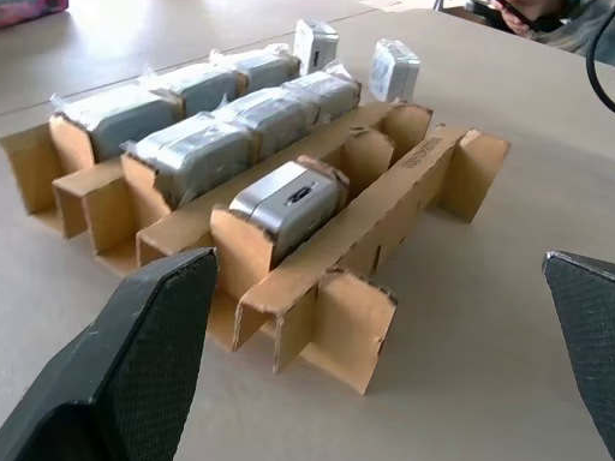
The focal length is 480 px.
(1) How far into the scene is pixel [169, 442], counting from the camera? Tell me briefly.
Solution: Around 3.0 inches.
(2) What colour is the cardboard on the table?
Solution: Brown
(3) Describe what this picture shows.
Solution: Several silvery box-shaped items, most of them wrapped in clear plastic, sit in slots of a cardboard divider on a table, with two more standing behind it and dark gripper fingers at the sides.
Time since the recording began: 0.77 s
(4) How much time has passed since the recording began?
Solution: 0.77 s
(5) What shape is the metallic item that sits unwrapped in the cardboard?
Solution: A box with rounded corners
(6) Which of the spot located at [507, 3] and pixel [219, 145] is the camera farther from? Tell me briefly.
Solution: The farther one is the spot located at [507, 3].
